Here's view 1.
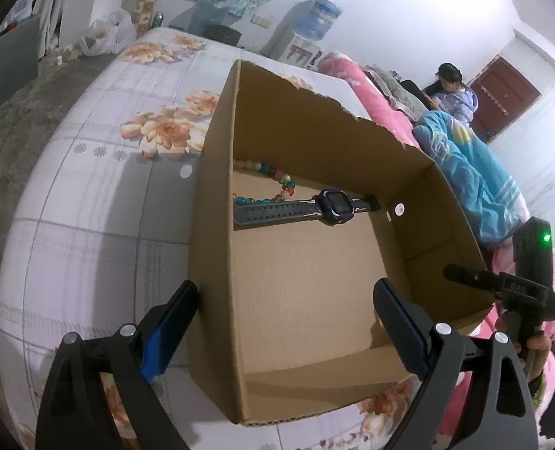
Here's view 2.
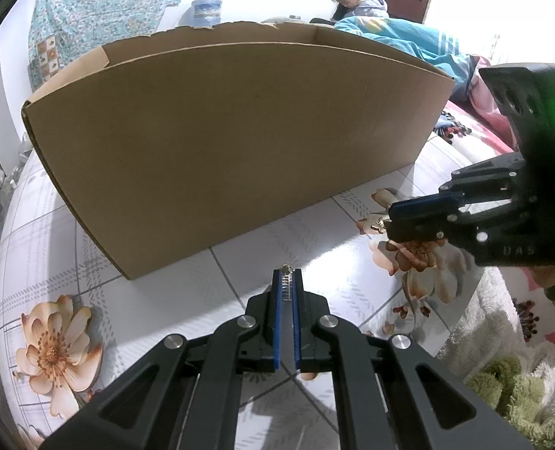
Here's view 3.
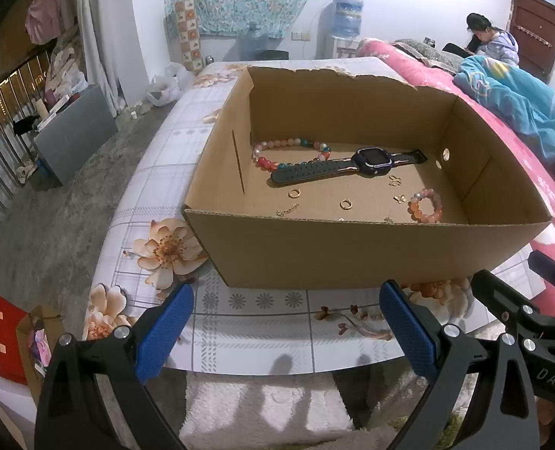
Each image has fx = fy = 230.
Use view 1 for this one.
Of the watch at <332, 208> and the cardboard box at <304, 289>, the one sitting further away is the watch.
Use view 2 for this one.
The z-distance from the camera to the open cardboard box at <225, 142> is 9 cm.
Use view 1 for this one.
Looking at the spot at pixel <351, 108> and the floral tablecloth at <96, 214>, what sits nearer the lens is the floral tablecloth at <96, 214>.
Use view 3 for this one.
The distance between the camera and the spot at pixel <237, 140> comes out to 21 cm.
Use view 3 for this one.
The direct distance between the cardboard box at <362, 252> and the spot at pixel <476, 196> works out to 22 cm.
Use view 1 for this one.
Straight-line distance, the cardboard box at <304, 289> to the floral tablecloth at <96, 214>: 20 cm.
